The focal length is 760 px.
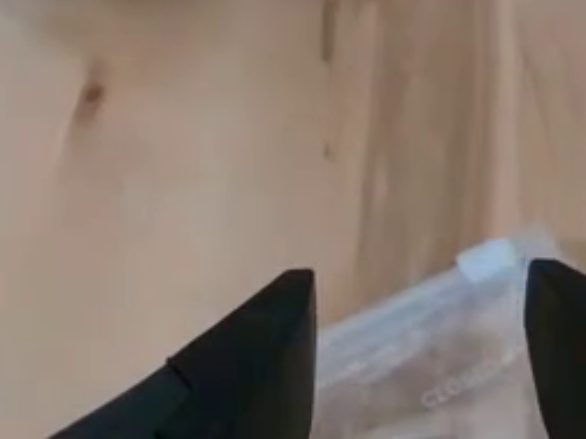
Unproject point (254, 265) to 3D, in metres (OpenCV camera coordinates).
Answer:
(-0.010, 0.012, 0.207)

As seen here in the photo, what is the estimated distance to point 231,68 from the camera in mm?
237

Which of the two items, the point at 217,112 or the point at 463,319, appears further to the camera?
the point at 217,112

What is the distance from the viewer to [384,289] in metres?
0.201

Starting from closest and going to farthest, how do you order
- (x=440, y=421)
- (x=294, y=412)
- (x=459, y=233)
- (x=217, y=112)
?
(x=294, y=412) < (x=440, y=421) < (x=459, y=233) < (x=217, y=112)

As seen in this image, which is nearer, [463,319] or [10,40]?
[463,319]

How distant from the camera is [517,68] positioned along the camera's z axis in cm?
23.1

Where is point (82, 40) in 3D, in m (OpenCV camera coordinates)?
(-0.067, -0.058, 0.245)

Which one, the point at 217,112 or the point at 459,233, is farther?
the point at 217,112

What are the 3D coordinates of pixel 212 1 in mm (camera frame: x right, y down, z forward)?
(-26, -73, 250)

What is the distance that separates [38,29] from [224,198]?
0.090 m

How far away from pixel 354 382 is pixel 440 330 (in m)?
0.026

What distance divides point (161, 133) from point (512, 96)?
4.23 inches

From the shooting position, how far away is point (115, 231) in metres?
0.214

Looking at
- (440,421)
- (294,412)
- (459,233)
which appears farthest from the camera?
(459,233)

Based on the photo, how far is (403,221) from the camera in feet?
0.688

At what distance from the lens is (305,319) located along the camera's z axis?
8.8 cm

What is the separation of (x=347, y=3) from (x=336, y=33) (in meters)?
0.014

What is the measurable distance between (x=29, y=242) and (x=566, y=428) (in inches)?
6.39

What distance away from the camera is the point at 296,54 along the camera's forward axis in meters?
0.238

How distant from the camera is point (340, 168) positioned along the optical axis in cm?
21.9

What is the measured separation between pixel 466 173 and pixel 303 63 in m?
0.062

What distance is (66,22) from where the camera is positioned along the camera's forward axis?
0.818ft
